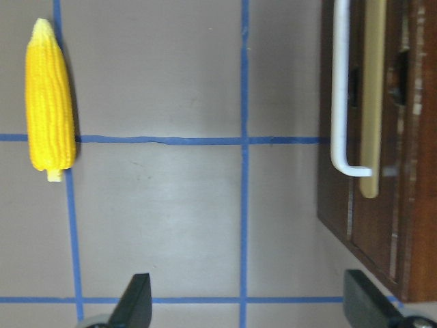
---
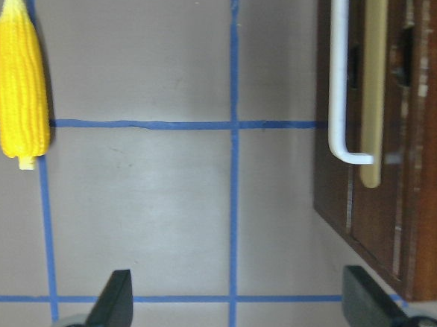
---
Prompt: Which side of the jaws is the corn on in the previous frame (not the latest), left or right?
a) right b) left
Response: b

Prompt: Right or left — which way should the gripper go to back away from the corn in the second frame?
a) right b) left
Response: a

